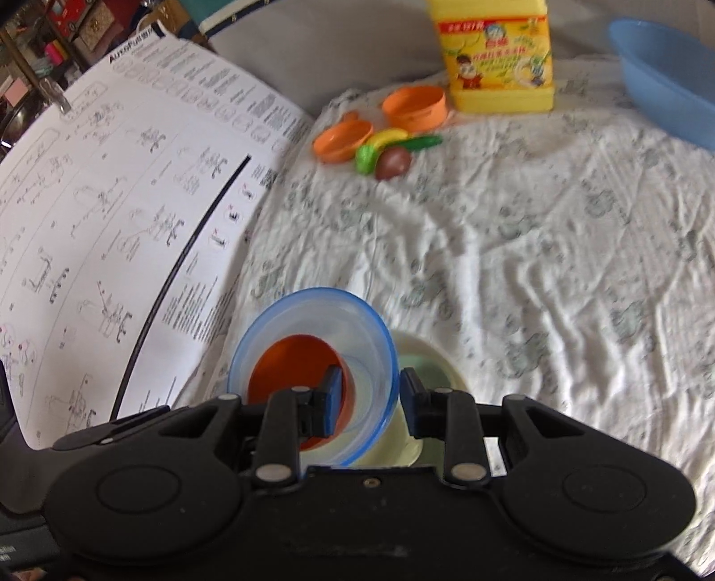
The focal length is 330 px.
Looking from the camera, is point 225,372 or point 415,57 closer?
point 225,372

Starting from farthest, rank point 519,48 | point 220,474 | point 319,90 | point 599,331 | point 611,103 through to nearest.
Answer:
point 319,90
point 611,103
point 519,48
point 599,331
point 220,474

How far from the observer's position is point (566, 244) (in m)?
0.266

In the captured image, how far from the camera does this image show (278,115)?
0.584 metres

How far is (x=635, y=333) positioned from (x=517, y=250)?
0.429 feet

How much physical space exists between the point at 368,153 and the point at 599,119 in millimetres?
321

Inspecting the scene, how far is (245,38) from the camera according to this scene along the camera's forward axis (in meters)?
0.496

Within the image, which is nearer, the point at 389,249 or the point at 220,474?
the point at 220,474

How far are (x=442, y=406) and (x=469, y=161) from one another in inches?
13.08

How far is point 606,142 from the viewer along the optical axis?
0.300 metres

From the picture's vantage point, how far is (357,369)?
0.148 metres

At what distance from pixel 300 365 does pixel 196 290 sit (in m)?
0.323

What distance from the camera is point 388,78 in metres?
0.529

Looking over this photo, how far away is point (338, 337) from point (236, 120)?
54.4cm

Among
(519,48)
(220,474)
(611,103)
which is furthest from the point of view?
(611,103)

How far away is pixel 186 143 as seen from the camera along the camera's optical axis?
0.447 metres

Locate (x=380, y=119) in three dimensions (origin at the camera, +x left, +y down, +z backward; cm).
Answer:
(-1.5, -26.9, -45.9)

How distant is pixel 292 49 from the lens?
0.510 meters

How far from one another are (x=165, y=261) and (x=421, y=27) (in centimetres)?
54.7

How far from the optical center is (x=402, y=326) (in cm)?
28.3

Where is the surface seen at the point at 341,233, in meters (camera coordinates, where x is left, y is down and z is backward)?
(0.033, -0.070, -0.370)

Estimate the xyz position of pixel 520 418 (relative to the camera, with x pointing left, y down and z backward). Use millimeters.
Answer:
(-39, 32, -76)

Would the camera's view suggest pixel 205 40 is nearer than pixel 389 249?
No
